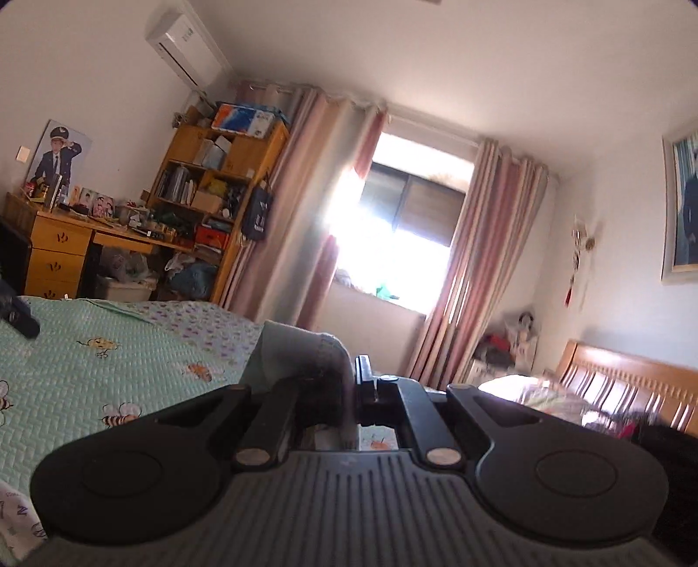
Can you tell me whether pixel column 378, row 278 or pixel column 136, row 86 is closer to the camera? Pixel column 136, row 86
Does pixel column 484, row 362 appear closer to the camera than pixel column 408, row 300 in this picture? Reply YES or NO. YES
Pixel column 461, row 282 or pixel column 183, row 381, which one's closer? Pixel column 183, row 381
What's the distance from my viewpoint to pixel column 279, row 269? 250 centimeters
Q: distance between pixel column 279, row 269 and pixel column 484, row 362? 171 centimeters
